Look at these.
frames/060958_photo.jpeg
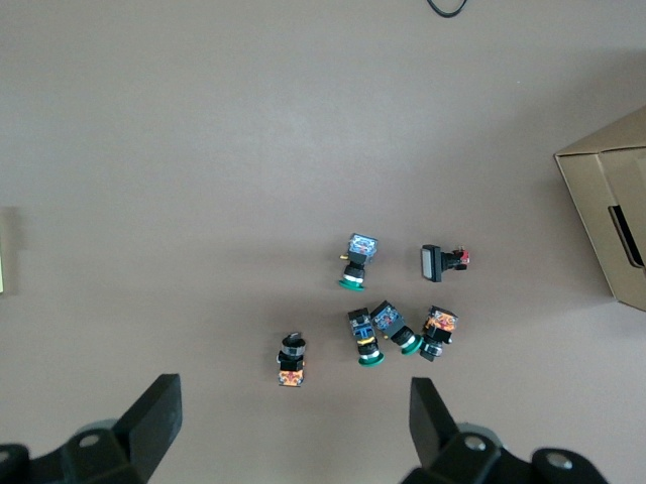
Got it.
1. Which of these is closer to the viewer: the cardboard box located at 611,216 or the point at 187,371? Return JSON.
{"answer": "cardboard box located at 611,216"}
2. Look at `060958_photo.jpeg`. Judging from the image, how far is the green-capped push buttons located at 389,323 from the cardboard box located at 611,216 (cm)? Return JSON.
{"answer_cm": 32.1}
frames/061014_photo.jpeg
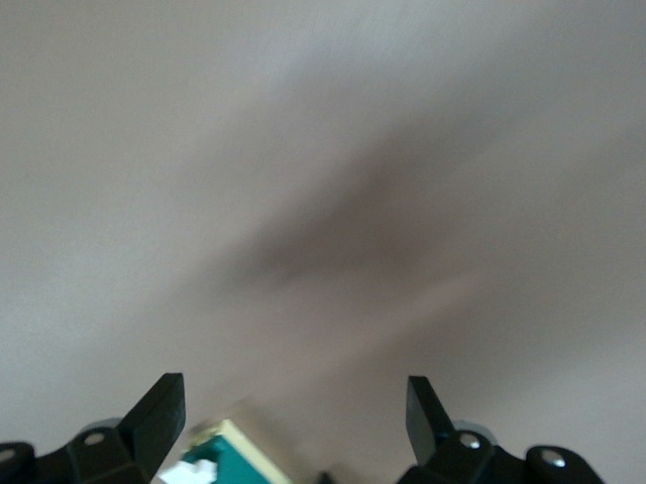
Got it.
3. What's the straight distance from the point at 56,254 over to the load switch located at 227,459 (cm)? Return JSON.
{"answer_cm": 19.7}
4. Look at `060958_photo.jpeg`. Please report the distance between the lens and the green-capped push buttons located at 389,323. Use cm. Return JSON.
{"answer_cm": 56.0}
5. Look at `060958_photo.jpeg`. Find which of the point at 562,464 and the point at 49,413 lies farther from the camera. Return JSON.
{"answer": "point at 49,413"}
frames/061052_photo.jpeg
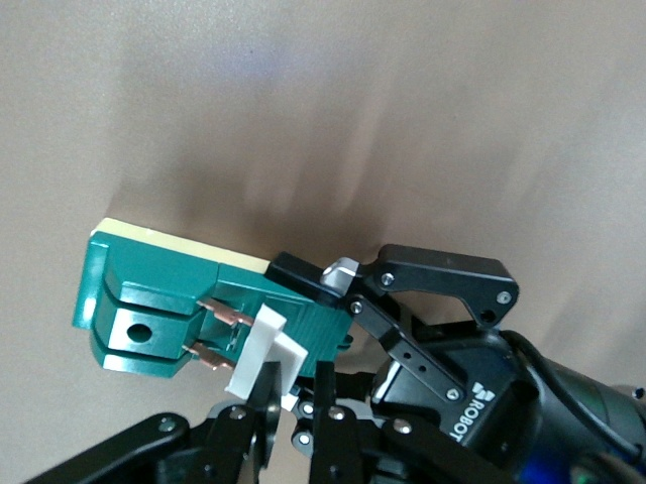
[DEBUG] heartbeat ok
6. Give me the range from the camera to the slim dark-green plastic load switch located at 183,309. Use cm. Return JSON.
{"answer_cm": 14.6}
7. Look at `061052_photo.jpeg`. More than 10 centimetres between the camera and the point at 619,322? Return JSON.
{"answer": true}
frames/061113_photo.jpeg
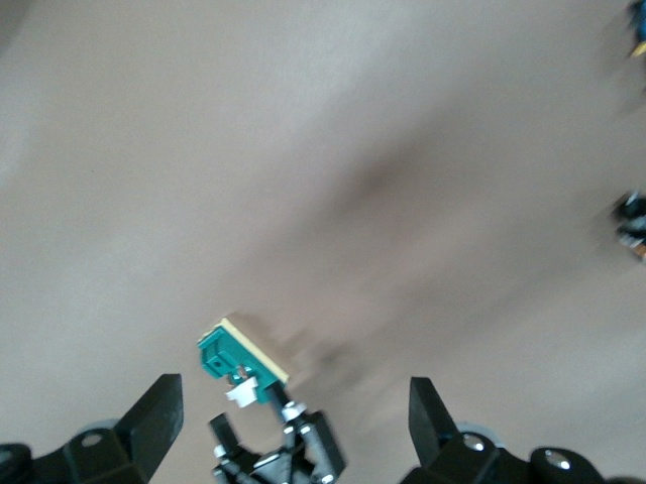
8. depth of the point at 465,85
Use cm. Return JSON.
{"answer_cm": 36.9}
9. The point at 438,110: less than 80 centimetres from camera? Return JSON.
{"answer": true}
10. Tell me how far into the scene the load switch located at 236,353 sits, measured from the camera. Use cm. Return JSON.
{"answer_cm": 47.5}
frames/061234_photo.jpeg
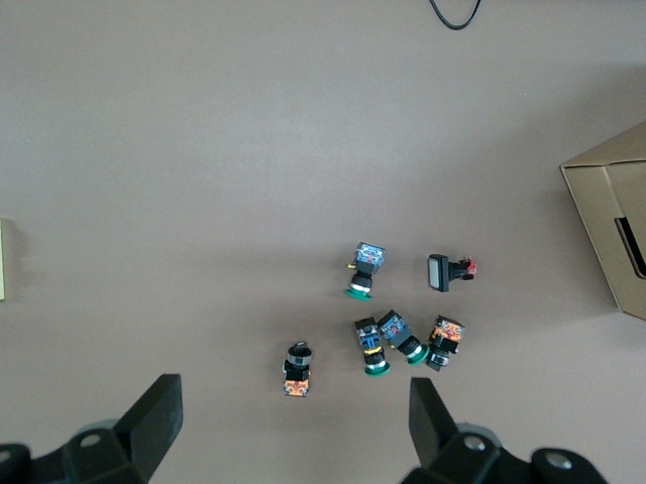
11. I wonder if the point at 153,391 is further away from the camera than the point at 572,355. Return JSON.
{"answer": false}
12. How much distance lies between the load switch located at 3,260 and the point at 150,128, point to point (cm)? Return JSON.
{"answer_cm": 29.0}
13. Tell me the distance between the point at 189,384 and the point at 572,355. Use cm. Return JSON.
{"answer_cm": 59.0}
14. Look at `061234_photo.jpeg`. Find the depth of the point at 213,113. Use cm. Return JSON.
{"answer_cm": 54.2}
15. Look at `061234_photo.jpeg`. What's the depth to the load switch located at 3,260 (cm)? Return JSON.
{"answer_cm": 56.0}
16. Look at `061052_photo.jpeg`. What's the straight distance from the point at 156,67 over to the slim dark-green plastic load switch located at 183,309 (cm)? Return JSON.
{"answer_cm": 9.5}
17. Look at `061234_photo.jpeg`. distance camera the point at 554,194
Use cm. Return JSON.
{"answer_cm": 56.5}
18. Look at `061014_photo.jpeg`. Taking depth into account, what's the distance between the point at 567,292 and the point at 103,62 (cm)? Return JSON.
{"answer_cm": 32.2}
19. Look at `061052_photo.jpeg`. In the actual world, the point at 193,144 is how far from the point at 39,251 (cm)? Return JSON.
{"answer_cm": 8.4}
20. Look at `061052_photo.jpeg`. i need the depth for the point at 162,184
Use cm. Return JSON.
{"answer_cm": 17.0}
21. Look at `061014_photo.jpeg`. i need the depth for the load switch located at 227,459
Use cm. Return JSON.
{"answer_cm": 29.6}
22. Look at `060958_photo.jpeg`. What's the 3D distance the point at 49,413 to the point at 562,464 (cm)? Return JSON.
{"answer_cm": 73.6}
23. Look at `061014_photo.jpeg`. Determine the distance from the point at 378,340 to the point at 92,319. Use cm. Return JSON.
{"answer_cm": 21.5}
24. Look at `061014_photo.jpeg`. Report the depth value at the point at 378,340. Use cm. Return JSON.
{"answer_cm": 27.9}
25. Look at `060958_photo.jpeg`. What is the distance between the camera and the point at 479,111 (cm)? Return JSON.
{"answer_cm": 54.6}
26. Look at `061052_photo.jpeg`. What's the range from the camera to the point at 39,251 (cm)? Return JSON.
{"answer_cm": 17.1}
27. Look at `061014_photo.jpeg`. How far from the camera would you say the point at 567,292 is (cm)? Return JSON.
{"answer_cm": 25.4}
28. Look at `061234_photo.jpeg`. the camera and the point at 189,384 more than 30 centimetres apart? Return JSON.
{"answer": true}
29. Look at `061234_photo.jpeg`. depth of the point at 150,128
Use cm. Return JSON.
{"answer_cm": 54.3}
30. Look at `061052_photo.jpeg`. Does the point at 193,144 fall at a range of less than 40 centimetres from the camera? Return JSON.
{"answer": true}
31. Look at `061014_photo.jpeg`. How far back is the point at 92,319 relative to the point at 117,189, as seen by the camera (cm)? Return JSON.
{"answer_cm": 3.9}
